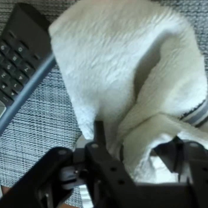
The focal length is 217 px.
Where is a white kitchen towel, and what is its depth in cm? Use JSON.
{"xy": [116, 70], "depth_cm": 14.5}
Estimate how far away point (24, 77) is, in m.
0.187
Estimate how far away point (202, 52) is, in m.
0.165
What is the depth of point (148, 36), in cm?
13.7
